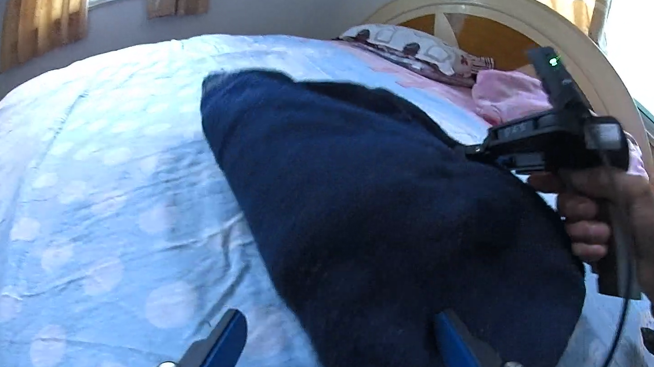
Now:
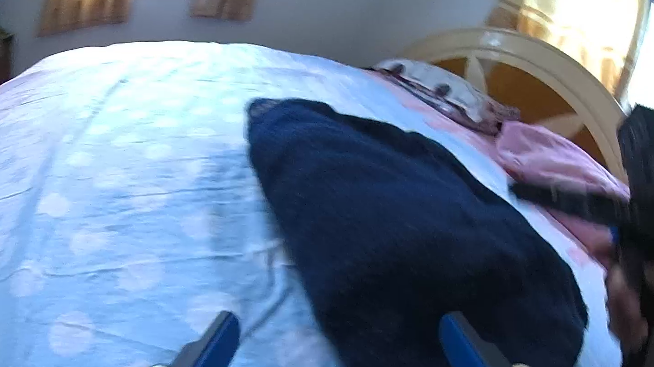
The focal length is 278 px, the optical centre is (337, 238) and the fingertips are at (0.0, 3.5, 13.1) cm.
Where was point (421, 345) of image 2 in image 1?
[393, 304]
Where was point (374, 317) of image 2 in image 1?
[334, 273]
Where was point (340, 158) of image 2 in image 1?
[294, 117]
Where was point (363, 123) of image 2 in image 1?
[324, 86]
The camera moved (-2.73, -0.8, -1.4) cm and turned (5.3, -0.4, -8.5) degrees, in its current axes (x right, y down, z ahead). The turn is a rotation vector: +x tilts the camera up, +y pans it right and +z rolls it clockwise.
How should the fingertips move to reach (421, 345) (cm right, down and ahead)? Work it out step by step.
Same point in image 1: (393, 304)
Lens distortion: too large to triangulate
Depth by eye ≈ 13.2 cm
Right of the camera ≈ 4.4 cm
Down from the camera ≈ 5.5 cm
From the fingertips = (right, down, depth) - fingertips = (4.4, 5.5, 13.2) - (0.0, 3.5, 13.1) = (4.4, 2.0, 0.1) cm
Between the fingers? no
